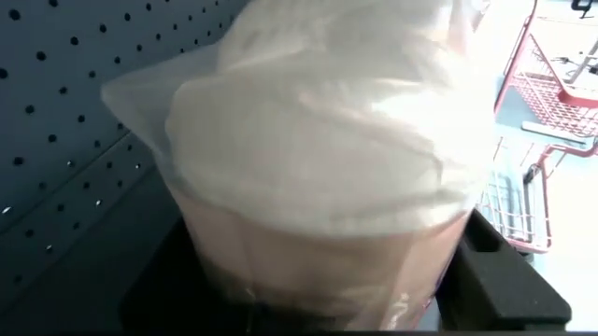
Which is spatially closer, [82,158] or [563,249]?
[82,158]

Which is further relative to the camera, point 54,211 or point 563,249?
point 563,249

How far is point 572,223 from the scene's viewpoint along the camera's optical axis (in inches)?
53.40

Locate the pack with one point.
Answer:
(327, 159)

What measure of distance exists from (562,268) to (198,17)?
1.552 meters

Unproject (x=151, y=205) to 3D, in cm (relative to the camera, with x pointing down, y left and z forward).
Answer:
(3.3, 13.9, 29.3)

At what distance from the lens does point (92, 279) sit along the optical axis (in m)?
0.244

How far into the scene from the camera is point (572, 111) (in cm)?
85.1

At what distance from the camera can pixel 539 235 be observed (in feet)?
4.275

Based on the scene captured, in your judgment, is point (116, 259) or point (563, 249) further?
point (563, 249)

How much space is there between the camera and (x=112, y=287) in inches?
9.48

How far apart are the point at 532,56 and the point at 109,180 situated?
1175mm

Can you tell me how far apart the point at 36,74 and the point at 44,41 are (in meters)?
0.024

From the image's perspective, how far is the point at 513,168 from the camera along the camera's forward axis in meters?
1.547

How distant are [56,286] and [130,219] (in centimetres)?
7.1

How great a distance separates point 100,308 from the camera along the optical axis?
0.756 ft

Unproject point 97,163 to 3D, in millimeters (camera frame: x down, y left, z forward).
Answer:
(-6, 175, 268)

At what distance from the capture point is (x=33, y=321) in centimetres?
22.2

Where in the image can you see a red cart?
(551, 84)
